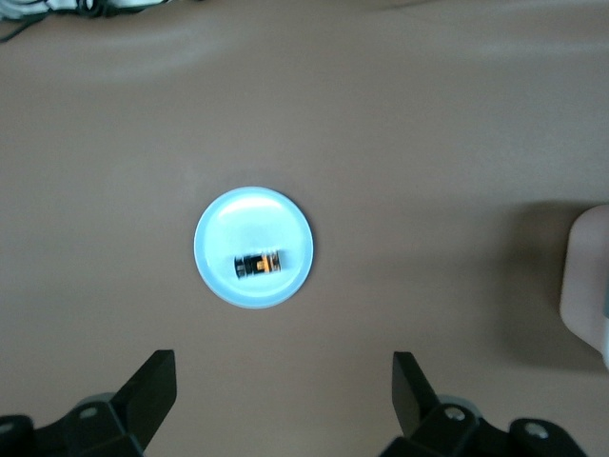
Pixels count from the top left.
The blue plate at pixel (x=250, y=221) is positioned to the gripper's left.
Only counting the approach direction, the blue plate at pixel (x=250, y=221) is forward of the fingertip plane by 16.3 in.
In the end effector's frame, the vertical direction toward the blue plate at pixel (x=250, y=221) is up.
